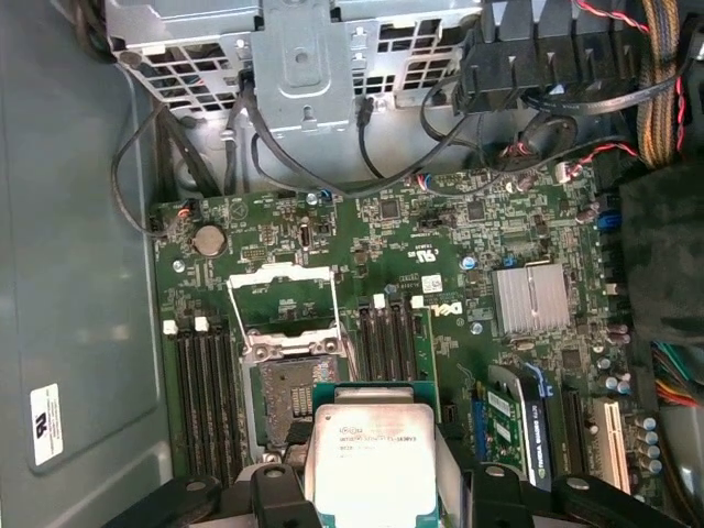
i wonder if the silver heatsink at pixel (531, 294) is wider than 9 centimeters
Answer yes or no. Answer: No
